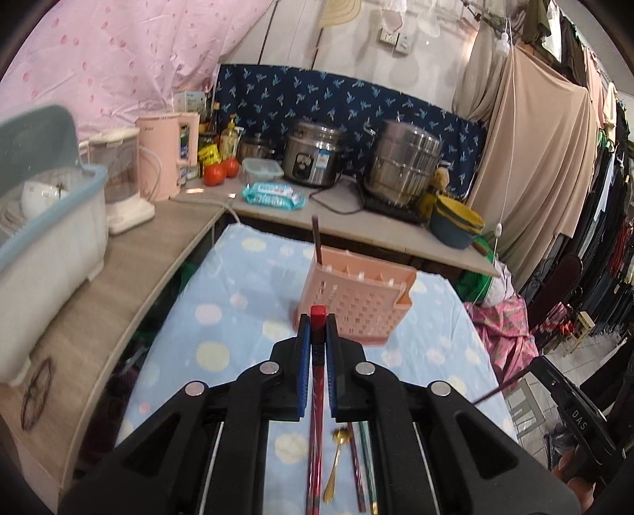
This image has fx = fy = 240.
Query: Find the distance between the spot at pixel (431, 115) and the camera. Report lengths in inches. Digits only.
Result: 39.1
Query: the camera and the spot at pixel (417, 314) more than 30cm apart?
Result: Yep.
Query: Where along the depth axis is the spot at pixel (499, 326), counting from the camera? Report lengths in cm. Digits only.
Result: 84.9
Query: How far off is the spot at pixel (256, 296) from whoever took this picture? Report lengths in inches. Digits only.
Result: 17.7
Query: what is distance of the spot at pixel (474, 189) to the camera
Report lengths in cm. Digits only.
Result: 106.2
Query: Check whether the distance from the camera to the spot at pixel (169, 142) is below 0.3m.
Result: Nope.
